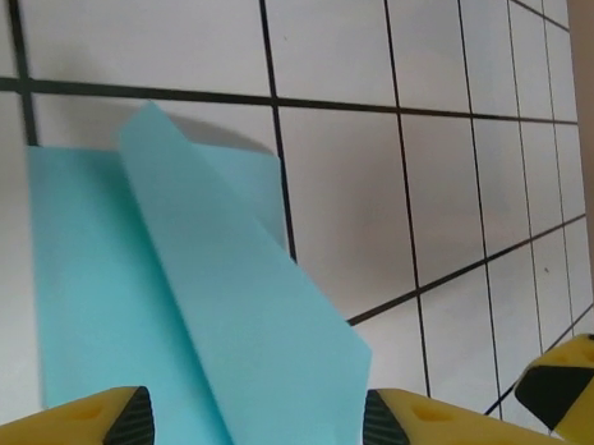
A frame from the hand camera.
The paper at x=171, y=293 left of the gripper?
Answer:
yes
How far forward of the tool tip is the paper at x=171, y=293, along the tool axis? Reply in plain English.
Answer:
Moving straight along its axis, the tool tip reaches the level of the paper at x=171, y=293 after 6.9 cm.
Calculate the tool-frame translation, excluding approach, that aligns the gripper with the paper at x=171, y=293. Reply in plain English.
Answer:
To line the gripper up with the paper at x=171, y=293 in its own frame, it should move 2.7 cm left and 2.0 cm down.
